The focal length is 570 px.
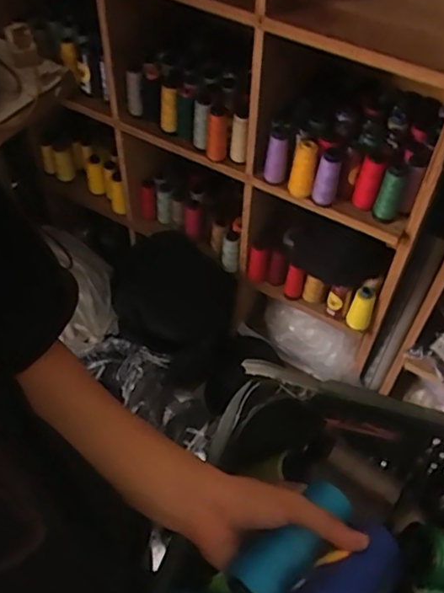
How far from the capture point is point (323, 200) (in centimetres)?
109.2

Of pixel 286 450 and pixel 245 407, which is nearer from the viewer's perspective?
pixel 245 407

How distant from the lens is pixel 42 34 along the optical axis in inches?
50.15

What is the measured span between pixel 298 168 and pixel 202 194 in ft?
1.181

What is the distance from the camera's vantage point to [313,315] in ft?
4.489

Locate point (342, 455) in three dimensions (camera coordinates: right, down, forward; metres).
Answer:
(0.149, 0.196, 0.695)

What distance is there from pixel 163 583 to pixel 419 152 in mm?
859

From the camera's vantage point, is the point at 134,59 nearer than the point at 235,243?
Yes

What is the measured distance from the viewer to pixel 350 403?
2.031 feet

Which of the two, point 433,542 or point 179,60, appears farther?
point 179,60

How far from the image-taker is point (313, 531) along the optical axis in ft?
1.425

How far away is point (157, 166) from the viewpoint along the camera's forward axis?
1.388 m

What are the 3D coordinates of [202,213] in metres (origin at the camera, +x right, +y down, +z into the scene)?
(-0.047, -0.202, 1.377)

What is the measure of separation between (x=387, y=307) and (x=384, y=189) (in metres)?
0.322

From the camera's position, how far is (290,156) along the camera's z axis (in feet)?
3.490

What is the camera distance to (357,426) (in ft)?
2.148

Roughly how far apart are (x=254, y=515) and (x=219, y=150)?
854 mm

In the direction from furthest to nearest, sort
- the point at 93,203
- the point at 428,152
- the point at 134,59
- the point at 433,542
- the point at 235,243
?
the point at 93,203, the point at 235,243, the point at 134,59, the point at 428,152, the point at 433,542

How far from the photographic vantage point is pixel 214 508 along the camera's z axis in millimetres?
426

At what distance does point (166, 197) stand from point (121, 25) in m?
0.426

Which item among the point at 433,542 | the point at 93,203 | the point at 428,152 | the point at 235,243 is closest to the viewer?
the point at 433,542

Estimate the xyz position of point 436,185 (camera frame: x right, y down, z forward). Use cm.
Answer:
(36.5, -18.8, 94.9)

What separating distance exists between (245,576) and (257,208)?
878 mm
